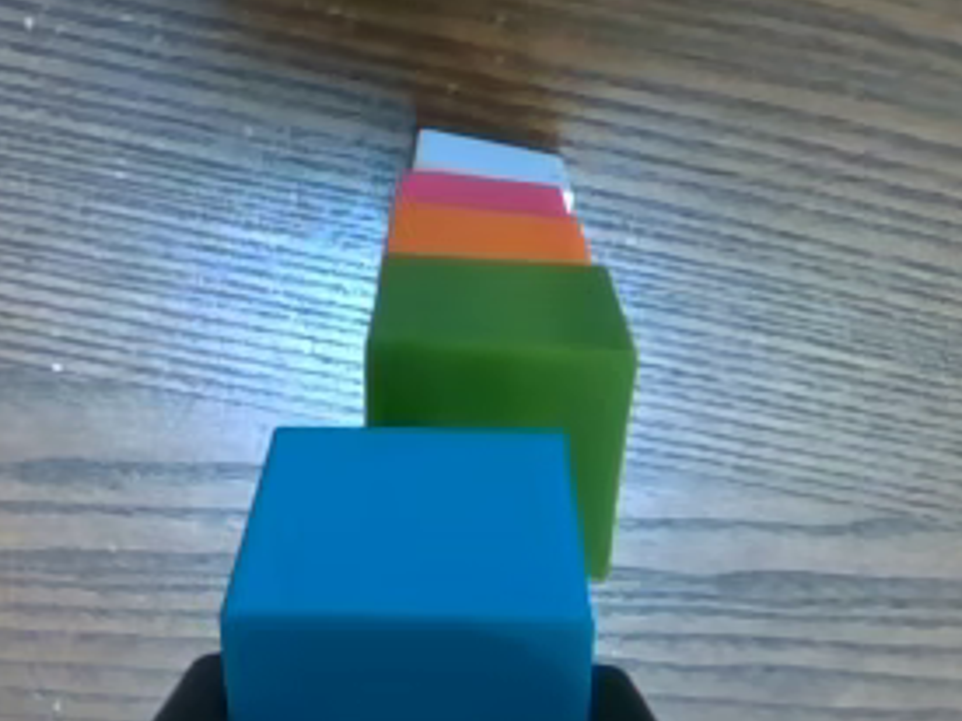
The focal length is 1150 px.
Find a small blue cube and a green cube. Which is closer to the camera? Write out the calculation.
Small blue cube: at (404, 607), depth ≈ 7.9 cm
Green cube: at (498, 334), depth ≈ 11.0 cm
Compare the depths: 7.9 < 11.0
Closer to the camera: small blue cube
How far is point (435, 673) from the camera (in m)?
0.08
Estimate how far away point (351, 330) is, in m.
0.22
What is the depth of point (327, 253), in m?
0.21
